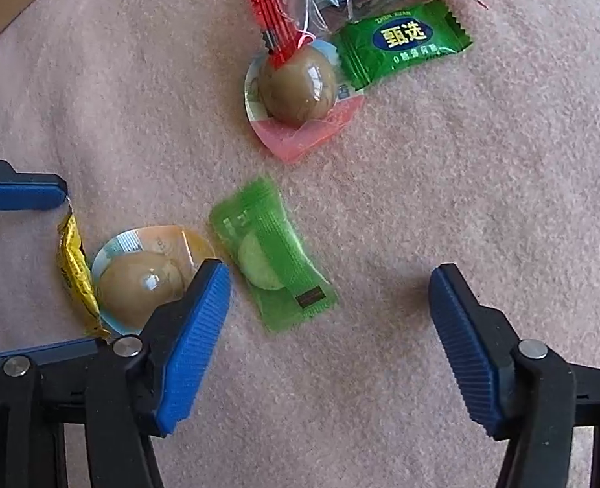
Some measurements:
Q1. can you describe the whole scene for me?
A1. a few small wrapped items are scattered on a soft pinkish cloth, including two green sachets, a shiny gold wrapper and two round brown things in clear packaging. there's also a red wrapper and some clear plastic at the top. black gripper parts with blue ridged pads reach in from the bottom and the left.

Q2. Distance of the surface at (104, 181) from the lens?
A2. About 5.2 inches.

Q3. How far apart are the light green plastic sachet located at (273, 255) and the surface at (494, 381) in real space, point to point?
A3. About 2.9 inches.

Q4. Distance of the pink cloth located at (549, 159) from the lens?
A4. About 4.6 inches.

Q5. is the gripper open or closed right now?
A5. open, with nothing held

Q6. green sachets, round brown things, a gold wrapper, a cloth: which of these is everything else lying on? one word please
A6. cloth

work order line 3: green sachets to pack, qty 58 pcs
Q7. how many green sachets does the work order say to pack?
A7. the work order says to pack 58 pcs.

